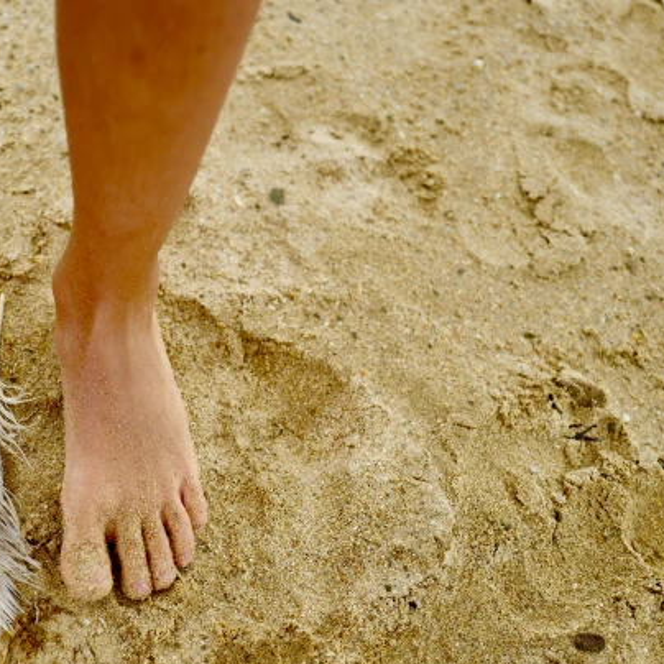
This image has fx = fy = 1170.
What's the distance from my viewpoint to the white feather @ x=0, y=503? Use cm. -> 67.8 cm.
